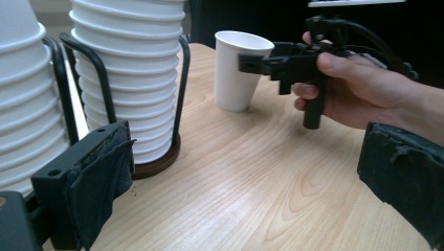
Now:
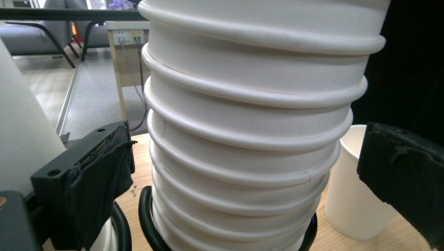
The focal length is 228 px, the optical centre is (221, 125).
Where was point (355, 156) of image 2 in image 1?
[224, 42]
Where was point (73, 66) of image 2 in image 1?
out of view
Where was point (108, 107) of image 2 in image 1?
out of view
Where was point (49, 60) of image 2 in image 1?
out of view
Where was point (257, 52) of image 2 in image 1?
out of view
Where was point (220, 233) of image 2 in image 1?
[120, 13]
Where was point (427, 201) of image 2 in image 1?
on the gripper
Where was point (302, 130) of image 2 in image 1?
out of view
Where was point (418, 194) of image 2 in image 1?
on the gripper
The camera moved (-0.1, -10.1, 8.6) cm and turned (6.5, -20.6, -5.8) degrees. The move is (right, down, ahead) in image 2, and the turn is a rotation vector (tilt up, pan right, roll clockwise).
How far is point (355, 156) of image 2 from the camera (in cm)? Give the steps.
Match in image 1: (224, 42)
Lens distortion: small
With the camera's turn undone = (224, 42) rotated by (-6.5, 20.6, 5.8) degrees = (316, 70)
Disparity in y = 70 - 156 = -86 px
Pixels from centre = 70 - 125 = -55 px
Depth = (focal length * move down - pixels from centre * move ahead) / disparity = (228 * (-10.1) - (-55) * 8.6) / (-86) = (-2302.8 - (-473)) / (-86) = -1829.8 / (-86) = 21.3 cm
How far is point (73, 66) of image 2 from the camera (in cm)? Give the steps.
Match in image 1: out of view, so can't triangulate
Depth ≈ 274.0 cm
